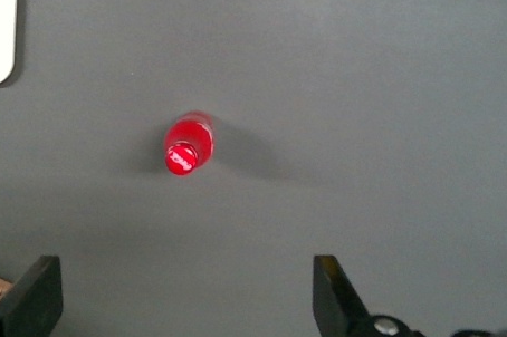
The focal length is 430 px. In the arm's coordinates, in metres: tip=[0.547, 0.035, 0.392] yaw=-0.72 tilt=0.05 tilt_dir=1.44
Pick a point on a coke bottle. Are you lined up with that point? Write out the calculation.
Coke bottle: at (188, 144)
Going straight down, the gripper lands at: (209, 141)
Gap right in the image ~ -0.018 m
Gap up in the image ~ 0.005 m
Image right, in the arm's axes = (cos(yaw), sin(yaw)) = (cos(-0.72), sin(-0.72)) = (0.752, -0.659)
Image up, in the arm's axes = (-sin(yaw), cos(yaw)) = (0.659, 0.752)
Move = gap right * image right + gap up * image up = -0.018 * (0.752, -0.659) + 0.005 * (0.659, 0.752) = (-0.010, 0.016) m
New position = tip + move = (0.547, 0.035) + (-0.010, 0.016) = (0.537, 0.051) m
Distance to move = sqrt((-0.010)**2 + 0.016**2) = 0.019 m
Lined up (within 0.02 m)? 0.019 < 0.02, so yes
